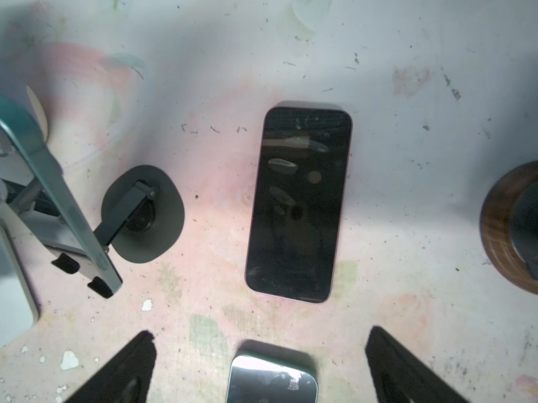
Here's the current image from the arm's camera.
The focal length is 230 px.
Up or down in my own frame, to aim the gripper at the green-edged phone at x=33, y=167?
Up
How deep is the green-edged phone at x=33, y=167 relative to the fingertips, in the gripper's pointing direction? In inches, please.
0.8 in
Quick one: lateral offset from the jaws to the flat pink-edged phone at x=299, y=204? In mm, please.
37 mm right
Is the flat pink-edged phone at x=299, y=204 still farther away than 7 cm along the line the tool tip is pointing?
Yes
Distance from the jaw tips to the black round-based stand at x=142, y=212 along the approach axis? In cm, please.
12.5 cm
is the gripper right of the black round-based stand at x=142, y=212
Yes
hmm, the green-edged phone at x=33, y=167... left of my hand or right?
Left
